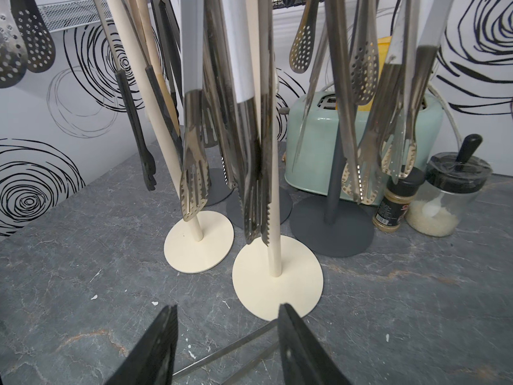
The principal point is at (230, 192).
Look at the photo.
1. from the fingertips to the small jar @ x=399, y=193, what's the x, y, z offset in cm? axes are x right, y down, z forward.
(25.0, -4.8, 21.8)
